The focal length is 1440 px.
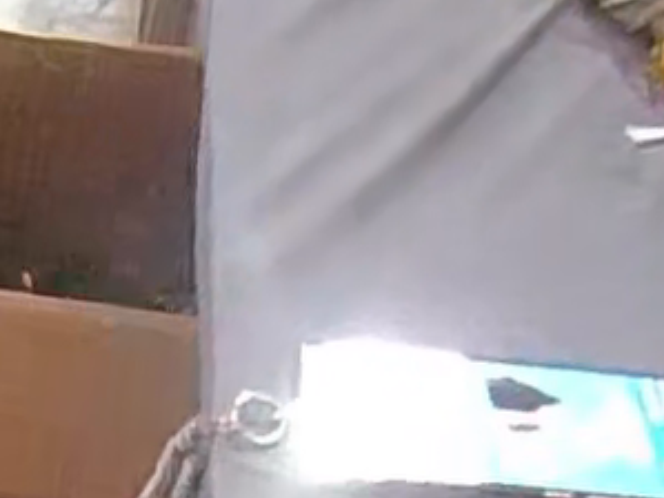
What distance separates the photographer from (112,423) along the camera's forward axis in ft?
3.86

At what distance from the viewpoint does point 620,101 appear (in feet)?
2.96

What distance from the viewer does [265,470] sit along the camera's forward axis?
57.8cm

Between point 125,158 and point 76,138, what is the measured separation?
58 mm

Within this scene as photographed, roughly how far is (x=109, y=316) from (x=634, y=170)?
461mm

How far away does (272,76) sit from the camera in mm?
994

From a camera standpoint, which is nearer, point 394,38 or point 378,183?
point 378,183

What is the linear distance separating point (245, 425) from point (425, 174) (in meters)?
0.26

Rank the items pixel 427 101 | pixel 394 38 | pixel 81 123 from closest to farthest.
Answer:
1. pixel 427 101
2. pixel 394 38
3. pixel 81 123

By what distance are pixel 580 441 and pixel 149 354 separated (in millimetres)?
582

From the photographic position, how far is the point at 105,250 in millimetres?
1478

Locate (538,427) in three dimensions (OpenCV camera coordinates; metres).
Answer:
(0.083, 0.074, 0.610)

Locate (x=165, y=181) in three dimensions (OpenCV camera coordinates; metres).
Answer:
(-0.167, -0.068, 1.429)

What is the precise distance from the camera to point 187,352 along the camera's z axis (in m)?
1.13

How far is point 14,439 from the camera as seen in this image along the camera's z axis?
119.7 cm

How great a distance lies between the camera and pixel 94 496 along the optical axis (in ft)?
3.99

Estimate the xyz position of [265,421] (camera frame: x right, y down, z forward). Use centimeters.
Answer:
(-2.8, 7.0, 58.8)

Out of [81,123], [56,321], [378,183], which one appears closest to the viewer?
[378,183]

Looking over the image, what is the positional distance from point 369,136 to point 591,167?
0.12m

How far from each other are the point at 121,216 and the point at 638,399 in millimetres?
888

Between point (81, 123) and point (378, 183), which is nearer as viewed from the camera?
point (378, 183)

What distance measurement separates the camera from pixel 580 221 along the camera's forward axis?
803 mm
